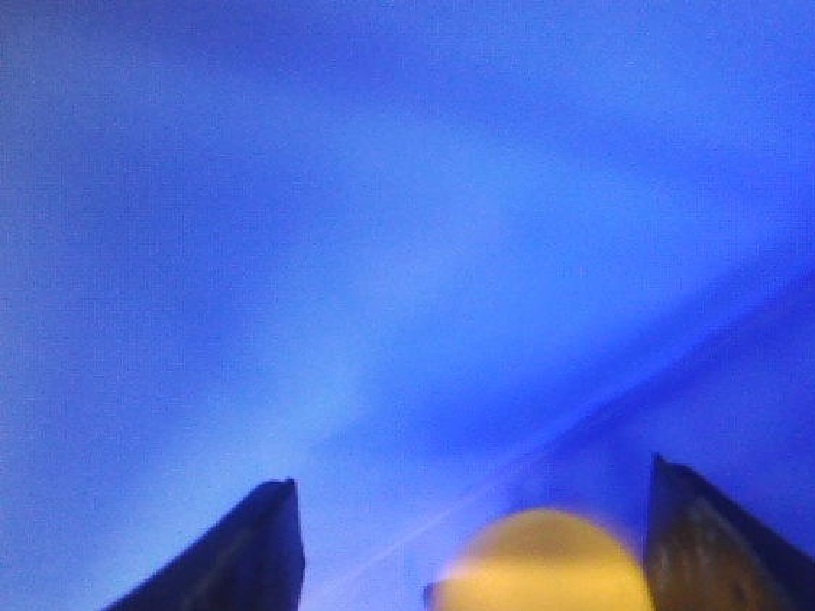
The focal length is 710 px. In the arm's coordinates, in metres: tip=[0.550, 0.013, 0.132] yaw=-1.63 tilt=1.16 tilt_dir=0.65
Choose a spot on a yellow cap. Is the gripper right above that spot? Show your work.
Yellow cap: at (549, 597)
Where the gripper would land: (603, 537)
Offset right in the image ≈ -0.005 m
Offset up in the image ≈ -0.010 m
Image right, in the arm's axes = (cos(yaw), sin(yaw)) = (cos(-1.63), sin(-1.63)) = (-0.059, -0.998)
Image up, in the arm's axes = (-sin(yaw), cos(yaw)) = (0.998, -0.059)
Move = offset right · image right + offset up · image up = -0.005 · (-0.059, -0.998) + (-0.010) · (0.998, -0.059) = (-0.010, 0.006) m
Target = tip + move = (0.550, 0.013) + (-0.010, 0.006) = (0.540, 0.019) m
Length of the move = √((-0.010)² + 0.006²) = 0.012 m
Lined up (within 0.02 m)? 0.012 < 0.02, so yes
